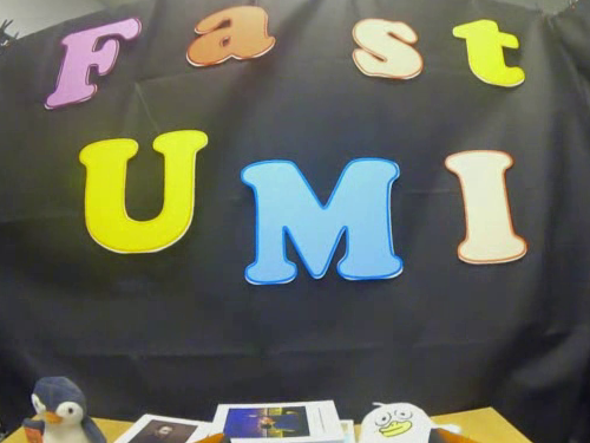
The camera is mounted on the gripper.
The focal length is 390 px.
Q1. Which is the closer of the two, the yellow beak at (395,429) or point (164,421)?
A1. yellow beak at (395,429)

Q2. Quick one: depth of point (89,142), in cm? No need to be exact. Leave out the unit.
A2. 93

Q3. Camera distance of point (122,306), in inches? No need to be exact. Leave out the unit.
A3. 35

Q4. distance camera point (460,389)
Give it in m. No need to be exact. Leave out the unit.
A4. 0.83

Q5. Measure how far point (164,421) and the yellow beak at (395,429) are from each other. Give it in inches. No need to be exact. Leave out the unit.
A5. 18

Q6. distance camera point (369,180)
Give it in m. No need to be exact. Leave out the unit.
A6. 0.90

